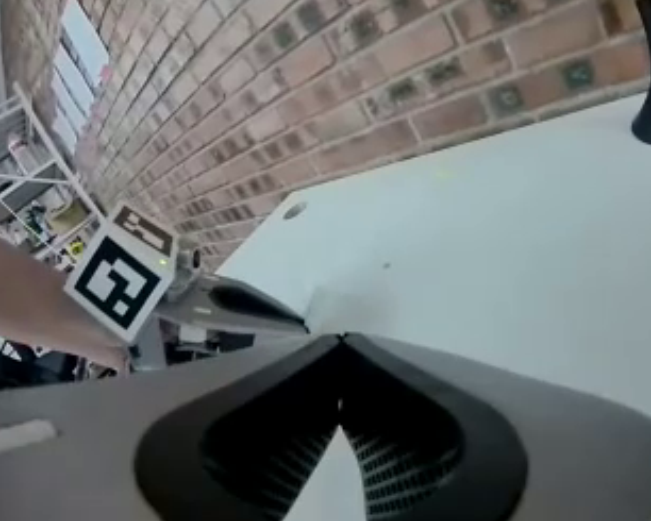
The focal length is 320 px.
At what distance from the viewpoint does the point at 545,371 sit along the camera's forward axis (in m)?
0.174

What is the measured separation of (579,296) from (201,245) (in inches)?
51.77

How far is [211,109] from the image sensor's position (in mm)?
689

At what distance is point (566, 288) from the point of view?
0.653 ft

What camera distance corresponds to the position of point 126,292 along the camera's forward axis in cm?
21.4

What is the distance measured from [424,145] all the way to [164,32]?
0.646 metres

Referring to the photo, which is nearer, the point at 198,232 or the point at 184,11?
the point at 184,11

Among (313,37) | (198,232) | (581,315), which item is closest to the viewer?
(581,315)

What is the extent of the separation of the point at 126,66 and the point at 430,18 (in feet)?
2.868

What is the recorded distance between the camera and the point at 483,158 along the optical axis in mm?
386

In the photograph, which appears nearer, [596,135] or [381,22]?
[596,135]

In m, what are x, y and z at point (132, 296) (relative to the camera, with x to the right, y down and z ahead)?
(-0.135, 0.030, 0.215)

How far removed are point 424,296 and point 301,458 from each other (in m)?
0.206

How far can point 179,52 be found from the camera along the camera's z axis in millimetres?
605

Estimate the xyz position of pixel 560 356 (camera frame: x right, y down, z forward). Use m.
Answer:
(0.141, 0.065, 0.173)

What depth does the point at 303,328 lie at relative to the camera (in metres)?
0.295

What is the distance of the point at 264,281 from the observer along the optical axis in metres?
0.475

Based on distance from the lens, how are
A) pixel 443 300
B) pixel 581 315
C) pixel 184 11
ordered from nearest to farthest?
1. pixel 581 315
2. pixel 443 300
3. pixel 184 11

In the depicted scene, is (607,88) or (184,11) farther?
(184,11)

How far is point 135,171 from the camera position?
1188 millimetres

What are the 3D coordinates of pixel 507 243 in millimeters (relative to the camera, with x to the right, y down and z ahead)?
(160, -10, 263)

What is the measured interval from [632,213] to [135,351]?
398 millimetres

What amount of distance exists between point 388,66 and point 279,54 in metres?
0.210
